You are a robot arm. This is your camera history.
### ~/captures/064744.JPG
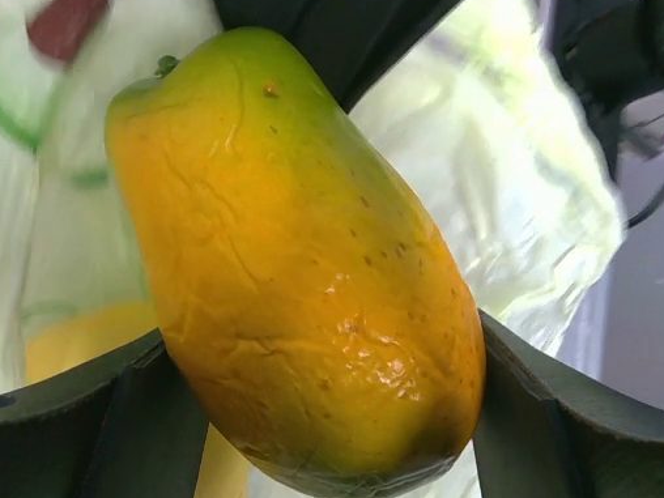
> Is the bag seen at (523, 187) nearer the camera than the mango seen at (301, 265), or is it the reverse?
the mango
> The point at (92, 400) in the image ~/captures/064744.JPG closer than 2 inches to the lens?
no
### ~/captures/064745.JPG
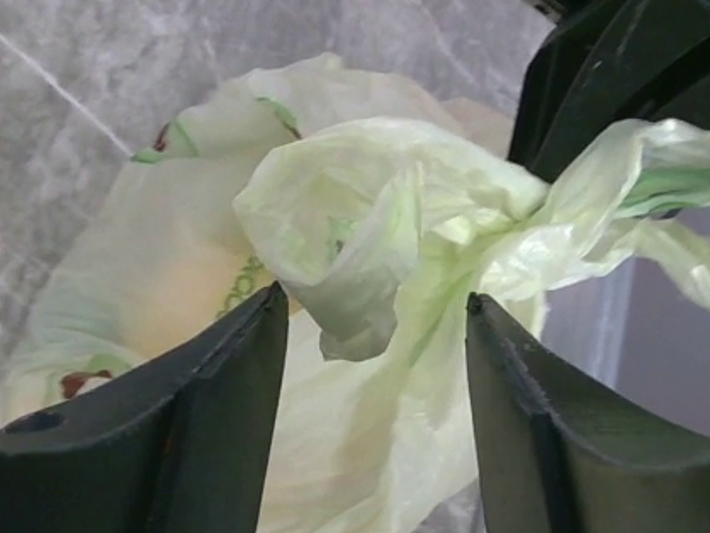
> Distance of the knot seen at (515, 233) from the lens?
approx. 8 inches
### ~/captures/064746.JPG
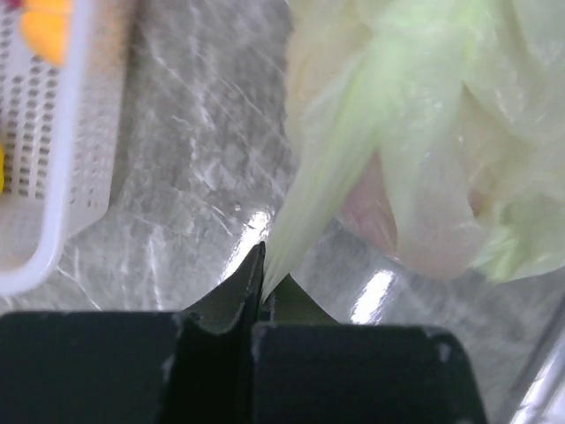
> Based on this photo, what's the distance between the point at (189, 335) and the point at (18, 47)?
approx. 14 inches
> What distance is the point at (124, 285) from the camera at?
approx. 12 inches
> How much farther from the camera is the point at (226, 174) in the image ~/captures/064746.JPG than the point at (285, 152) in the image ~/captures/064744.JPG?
8 inches
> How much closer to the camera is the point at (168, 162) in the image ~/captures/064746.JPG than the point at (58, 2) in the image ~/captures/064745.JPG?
3 inches
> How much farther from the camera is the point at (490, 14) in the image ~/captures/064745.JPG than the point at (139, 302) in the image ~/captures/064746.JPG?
8 inches
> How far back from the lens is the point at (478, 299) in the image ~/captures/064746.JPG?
approx. 10 inches
